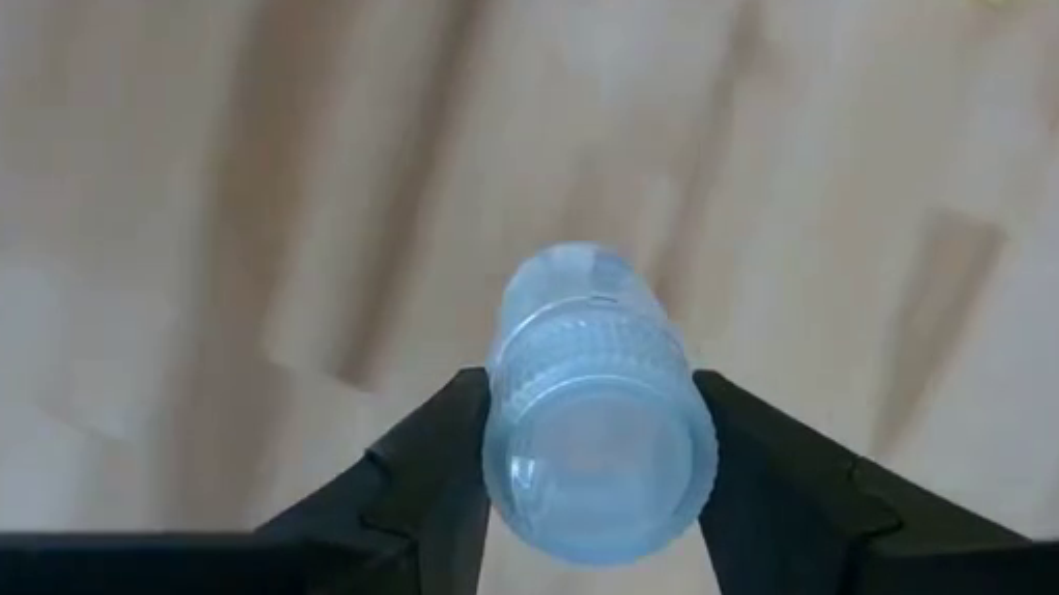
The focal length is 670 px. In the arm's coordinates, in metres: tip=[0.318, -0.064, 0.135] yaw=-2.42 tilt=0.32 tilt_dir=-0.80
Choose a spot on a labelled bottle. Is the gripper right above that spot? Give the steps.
Labelled bottle: at (602, 450)
Where the gripper would land: (601, 404)
Gap right in the picture ≈ -0.001 m
Gap up in the picture ≈ -0.002 m
Picture right, in the arm's axes = (cos(yaw), sin(yaw)) = (cos(-2.42), sin(-2.42)) = (-0.751, -0.661)
Picture up, in the arm's axes = (-sin(yaw), cos(yaw)) = (0.661, -0.751)
Move = gap right × picture right + gap up × picture up = -0.001 × (-0.751, -0.661) + (-0.002) × (0.661, -0.751) = (-0.001, 0.002) m
Goal = tip + move = (0.318, -0.064) + (-0.001, 0.002) = (0.317, -0.062) m
Distance to move = √((-0.001)² + 0.002²) = 0.002 m
Lined up (within 0.02 m)? 0.002 < 0.02, so yes
